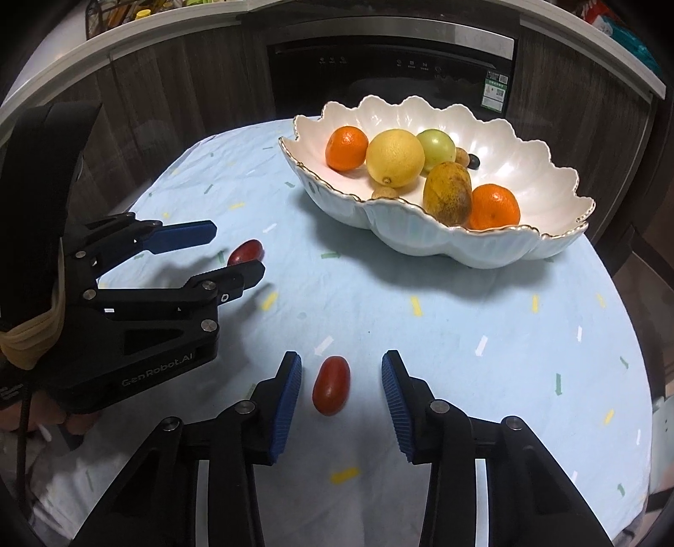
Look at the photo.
Between the surface at (410, 323) and the surface at (410, 430), how far is it? No need to be exact.
About 86 mm
What's the z-distance of the surface at (399, 237) from the camera? No need to be exact.
About 134 mm
Of the surface at (410, 323) and the surface at (369, 208), which is a longer way from the camera?
The surface at (410, 323)
Estimate the distance from the camera to the surface at (410, 430). No need to be exact.
About 71 mm
In terms of depth, which comes first from the camera: the surface at (252, 289) or the surface at (410, 419)?
The surface at (410, 419)
